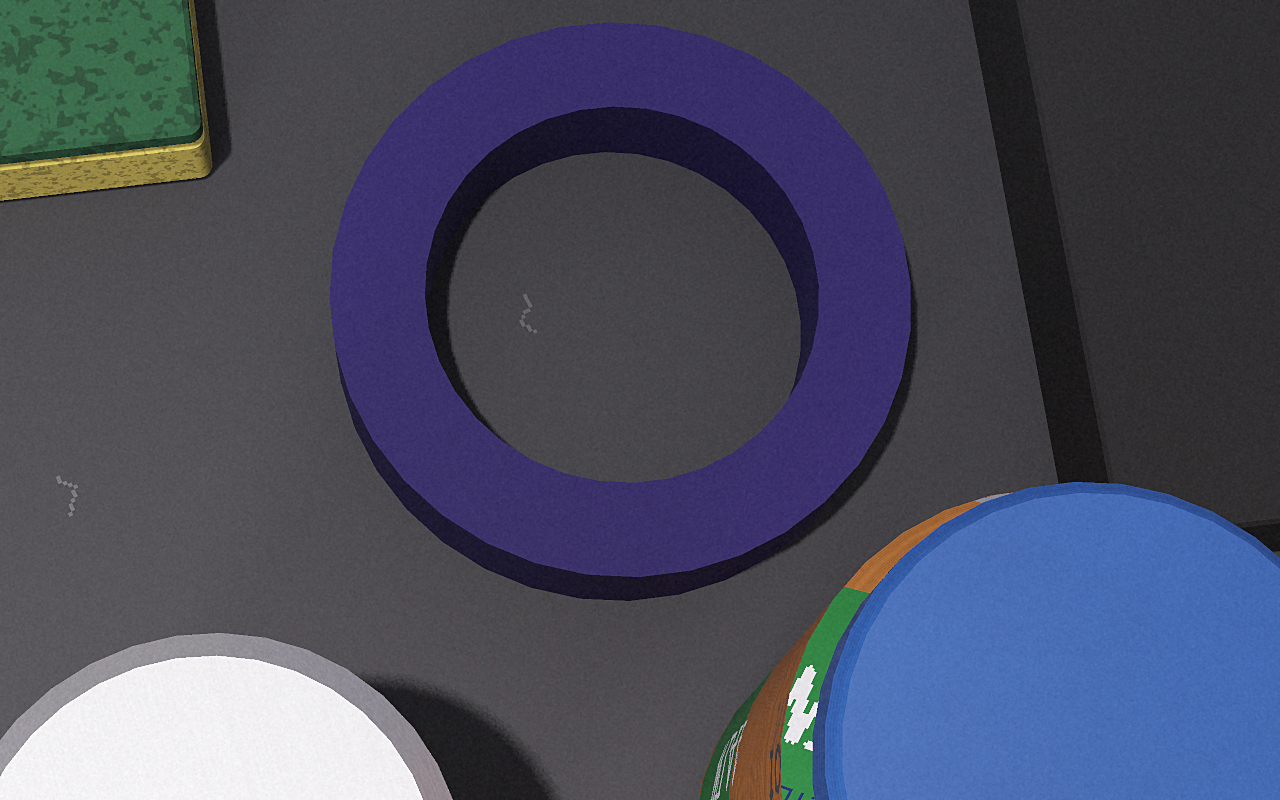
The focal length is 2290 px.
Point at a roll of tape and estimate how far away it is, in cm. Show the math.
Position in the image: (690, 128)
Endpoints: (369, 154), (858, 463)
Span in pixels = √((858 - 369)² + (463 - 154)²) = 578 px
Physical span ≈ 11.2 cm
Depth = focal length × physical span / span in pixels = 2290 × 11.2 / 578 = 44.4 cm
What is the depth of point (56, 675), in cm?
43.6
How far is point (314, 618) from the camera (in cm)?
44.3
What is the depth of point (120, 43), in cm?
44.4
